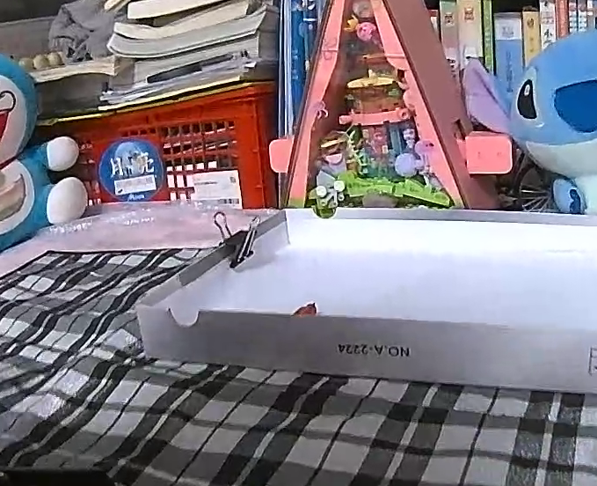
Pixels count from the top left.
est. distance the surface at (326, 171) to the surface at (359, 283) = 6 inches
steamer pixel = not in the image
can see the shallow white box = yep
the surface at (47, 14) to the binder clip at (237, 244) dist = 25 inches
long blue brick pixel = no long blue brick in view
